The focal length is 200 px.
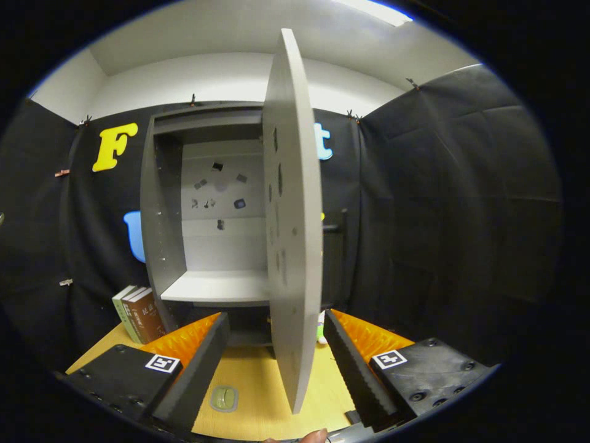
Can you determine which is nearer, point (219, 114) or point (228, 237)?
point (219, 114)

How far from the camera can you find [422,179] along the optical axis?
2.842 ft

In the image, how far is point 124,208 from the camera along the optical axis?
71.1cm

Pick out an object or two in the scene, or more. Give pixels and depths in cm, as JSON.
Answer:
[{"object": "pale shelf", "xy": [218, 285], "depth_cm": 57.2}, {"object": "tall grey cabinet", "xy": [197, 203], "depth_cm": 73.1}]

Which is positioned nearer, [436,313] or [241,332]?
[241,332]

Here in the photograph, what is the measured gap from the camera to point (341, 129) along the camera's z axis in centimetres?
134.1

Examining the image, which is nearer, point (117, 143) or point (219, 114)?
point (219, 114)

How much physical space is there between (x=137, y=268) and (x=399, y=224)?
1.429 meters

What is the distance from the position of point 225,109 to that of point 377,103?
5.123 ft

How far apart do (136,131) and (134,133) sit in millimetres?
14

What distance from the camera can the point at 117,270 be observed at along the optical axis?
67.8cm

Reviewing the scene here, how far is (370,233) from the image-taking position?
1.342 meters

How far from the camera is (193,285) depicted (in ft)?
1.831

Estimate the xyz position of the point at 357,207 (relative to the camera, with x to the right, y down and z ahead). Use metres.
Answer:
(0.444, -0.113, 1.369)

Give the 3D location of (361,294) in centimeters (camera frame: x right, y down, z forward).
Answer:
(49.5, 60.1, 133.3)

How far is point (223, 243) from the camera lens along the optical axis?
2.488 ft

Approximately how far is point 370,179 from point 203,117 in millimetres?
1177

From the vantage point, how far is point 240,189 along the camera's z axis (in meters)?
0.771
